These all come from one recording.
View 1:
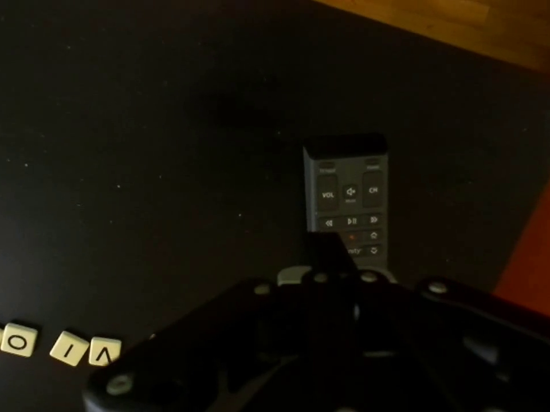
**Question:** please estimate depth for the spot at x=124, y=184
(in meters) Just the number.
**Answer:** 0.240

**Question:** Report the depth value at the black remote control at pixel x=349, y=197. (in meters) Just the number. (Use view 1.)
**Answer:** 0.244

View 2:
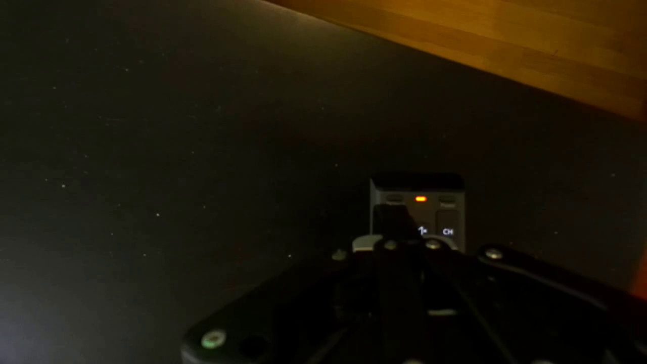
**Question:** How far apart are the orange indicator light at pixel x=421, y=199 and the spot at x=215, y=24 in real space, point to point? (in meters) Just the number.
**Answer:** 0.138

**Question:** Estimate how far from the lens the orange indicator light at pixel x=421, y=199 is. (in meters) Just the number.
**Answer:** 0.182

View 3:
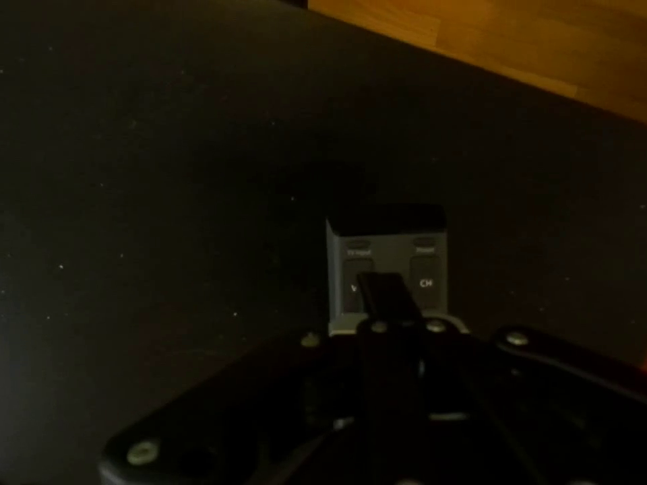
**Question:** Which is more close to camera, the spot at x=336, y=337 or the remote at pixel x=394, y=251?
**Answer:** spot at x=336, y=337

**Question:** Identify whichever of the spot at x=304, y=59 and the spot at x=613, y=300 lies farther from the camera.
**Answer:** spot at x=613, y=300

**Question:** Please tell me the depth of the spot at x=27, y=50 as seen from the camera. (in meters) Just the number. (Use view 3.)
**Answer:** 0.180

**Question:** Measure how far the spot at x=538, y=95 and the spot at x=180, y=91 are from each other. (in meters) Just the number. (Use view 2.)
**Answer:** 0.187

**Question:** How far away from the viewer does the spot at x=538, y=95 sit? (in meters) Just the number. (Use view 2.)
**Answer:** 0.194

